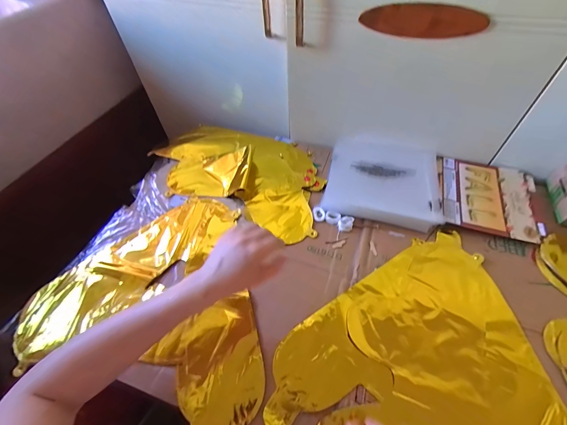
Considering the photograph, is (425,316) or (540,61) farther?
(540,61)

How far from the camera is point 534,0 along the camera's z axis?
0.520m

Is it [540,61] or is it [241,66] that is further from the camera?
[241,66]

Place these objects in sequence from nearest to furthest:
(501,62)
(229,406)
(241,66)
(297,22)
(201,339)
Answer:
(229,406)
(201,339)
(297,22)
(501,62)
(241,66)

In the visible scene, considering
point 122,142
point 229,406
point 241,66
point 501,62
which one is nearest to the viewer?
point 229,406

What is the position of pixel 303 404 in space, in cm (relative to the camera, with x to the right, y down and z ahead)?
(2.7, 25.5, 36.7)

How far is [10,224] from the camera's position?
690 mm

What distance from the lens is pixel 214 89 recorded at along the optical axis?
1.167 m

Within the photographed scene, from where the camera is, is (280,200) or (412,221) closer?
(412,221)

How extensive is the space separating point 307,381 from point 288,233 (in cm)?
23.7

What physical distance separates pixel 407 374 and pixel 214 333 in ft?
0.930

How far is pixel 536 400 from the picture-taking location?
0.348m

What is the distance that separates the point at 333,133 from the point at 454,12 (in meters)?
0.287

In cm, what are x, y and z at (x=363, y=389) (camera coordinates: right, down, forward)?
(10.9, 24.0, 37.3)

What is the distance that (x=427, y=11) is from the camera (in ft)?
1.432

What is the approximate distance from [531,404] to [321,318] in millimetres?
280

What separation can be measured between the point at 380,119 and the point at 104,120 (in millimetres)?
773

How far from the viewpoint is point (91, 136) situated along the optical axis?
78.9 centimetres

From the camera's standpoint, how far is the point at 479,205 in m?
0.529

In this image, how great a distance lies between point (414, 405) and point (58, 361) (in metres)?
0.427

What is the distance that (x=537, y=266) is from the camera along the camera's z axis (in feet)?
1.519

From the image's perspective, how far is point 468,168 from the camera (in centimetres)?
59.7

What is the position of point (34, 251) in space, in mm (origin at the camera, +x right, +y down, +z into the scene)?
(-693, 109, 780)
